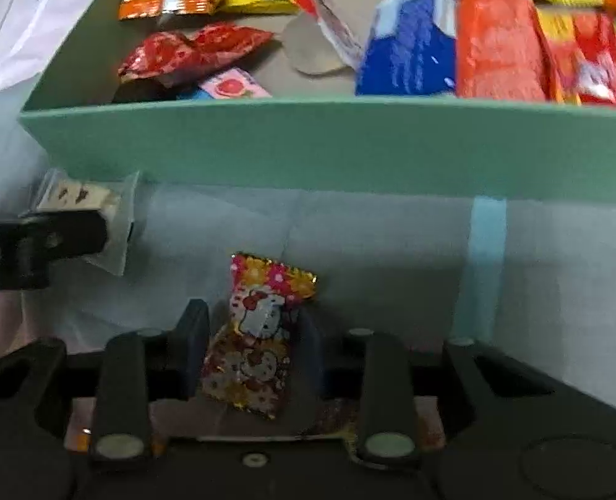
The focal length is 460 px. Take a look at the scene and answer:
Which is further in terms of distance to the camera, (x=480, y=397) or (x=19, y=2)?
(x=19, y=2)

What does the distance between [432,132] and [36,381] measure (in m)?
0.138

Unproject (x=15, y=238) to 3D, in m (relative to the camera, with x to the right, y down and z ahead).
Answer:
(-0.093, -0.001, 0.125)

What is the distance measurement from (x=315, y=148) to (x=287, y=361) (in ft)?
0.258

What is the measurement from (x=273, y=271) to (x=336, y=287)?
0.035 meters

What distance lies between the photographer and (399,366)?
0.272 feet

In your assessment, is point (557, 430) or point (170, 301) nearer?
point (557, 430)

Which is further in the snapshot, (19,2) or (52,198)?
(19,2)

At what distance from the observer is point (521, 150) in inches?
5.88

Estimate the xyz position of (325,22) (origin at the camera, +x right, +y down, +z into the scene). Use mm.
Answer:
(10, -105, 195)

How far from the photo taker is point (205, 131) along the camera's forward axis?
0.565ft

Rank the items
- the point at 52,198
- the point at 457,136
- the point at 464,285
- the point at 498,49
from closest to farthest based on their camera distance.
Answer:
1. the point at 457,136
2. the point at 464,285
3. the point at 498,49
4. the point at 52,198

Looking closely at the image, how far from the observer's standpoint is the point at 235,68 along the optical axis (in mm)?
222

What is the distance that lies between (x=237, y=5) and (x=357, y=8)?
0.073 meters

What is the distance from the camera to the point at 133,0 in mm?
242

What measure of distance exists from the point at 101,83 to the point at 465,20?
21.1 centimetres

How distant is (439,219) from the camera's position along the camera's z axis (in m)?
0.183

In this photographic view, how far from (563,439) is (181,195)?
0.194 meters

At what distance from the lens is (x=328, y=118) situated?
15.4 cm

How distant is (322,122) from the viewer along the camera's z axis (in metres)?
0.156

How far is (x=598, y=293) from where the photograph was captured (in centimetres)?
15.6

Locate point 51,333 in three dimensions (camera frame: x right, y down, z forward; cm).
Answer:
(-12.2, 4.4, 19.5)

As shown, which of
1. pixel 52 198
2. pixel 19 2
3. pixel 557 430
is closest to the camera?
pixel 557 430
